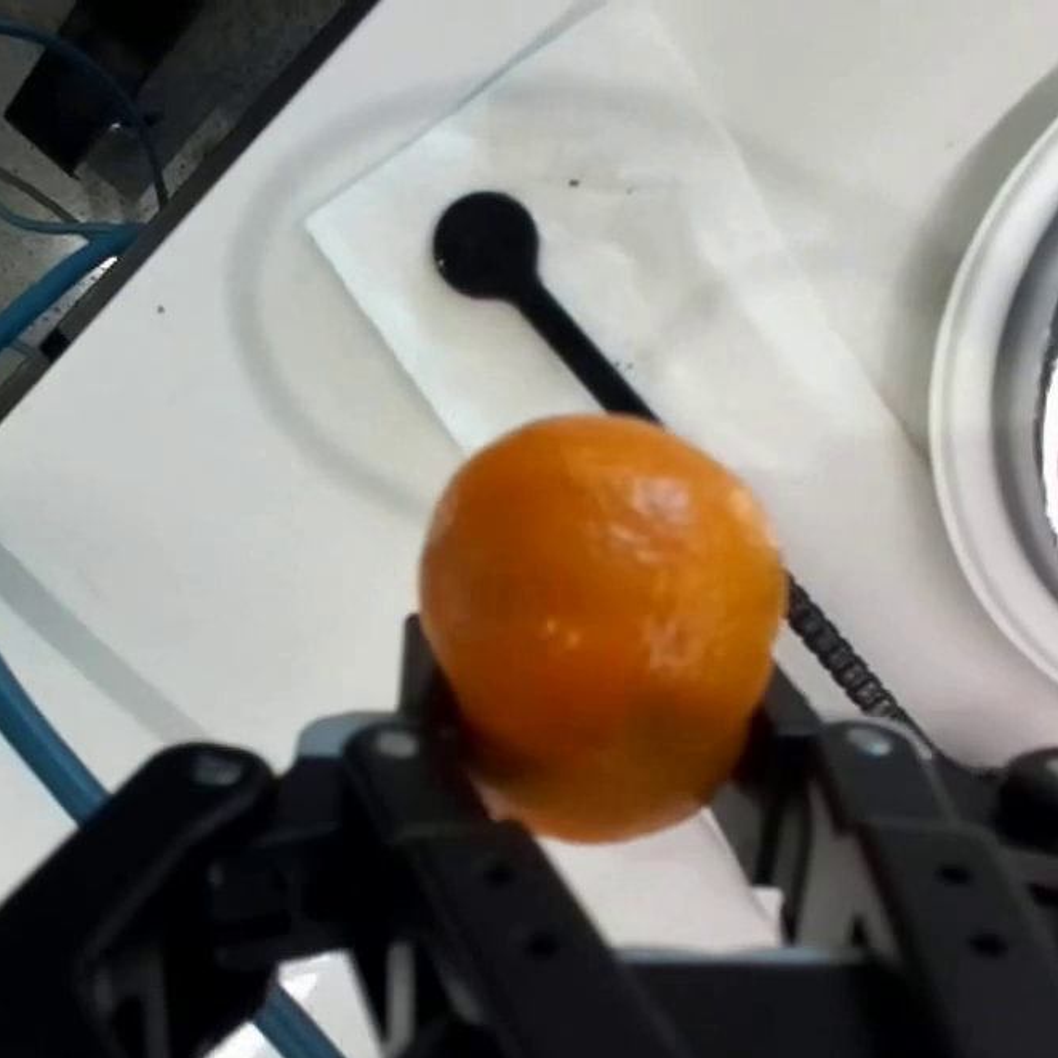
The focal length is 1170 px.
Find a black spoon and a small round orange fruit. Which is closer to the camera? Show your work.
Black spoon: at (488, 247), depth ≈ 24.1 cm
Small round orange fruit: at (602, 625), depth ≈ 13.7 cm
Compare the depths: 13.7 < 24.1
Closer: small round orange fruit
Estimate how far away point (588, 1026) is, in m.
0.078
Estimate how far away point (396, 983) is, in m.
0.108
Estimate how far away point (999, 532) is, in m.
0.242
